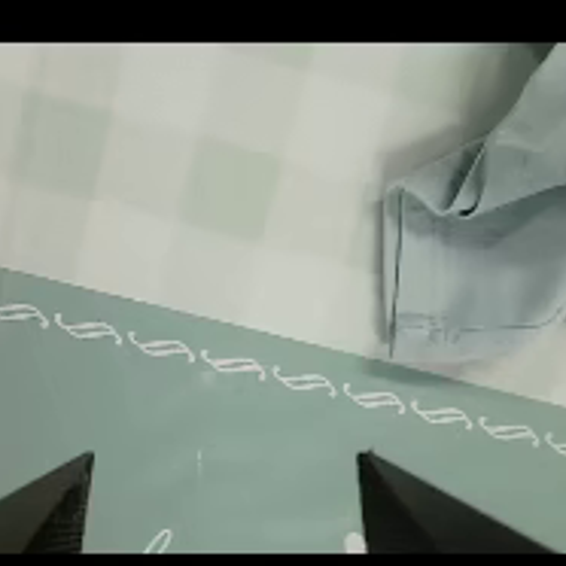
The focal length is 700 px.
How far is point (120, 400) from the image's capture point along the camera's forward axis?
1.078 ft

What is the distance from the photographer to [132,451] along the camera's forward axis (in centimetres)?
33.1

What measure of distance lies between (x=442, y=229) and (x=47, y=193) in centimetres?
18.7

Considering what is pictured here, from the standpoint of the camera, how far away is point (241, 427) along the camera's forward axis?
0.339 meters

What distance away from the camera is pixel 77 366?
1.064ft

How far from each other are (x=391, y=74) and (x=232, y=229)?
10.1cm

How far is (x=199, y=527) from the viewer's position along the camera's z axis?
338 mm

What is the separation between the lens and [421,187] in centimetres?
34.1

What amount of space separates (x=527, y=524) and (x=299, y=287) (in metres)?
0.173

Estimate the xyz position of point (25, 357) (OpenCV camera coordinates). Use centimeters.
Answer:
(-12.2, 3.5, 32.0)

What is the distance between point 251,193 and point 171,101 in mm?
54

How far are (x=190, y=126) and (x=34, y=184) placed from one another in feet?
0.248

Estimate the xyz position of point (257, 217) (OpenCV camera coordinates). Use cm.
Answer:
(-1.2, -3.1, 33.2)

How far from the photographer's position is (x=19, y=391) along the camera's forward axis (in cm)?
32.1

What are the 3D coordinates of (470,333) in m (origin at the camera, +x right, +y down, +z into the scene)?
(0.092, 0.025, 0.352)

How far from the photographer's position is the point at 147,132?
0.320 meters

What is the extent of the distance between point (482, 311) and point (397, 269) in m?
0.048

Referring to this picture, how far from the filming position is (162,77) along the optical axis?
12.54 inches
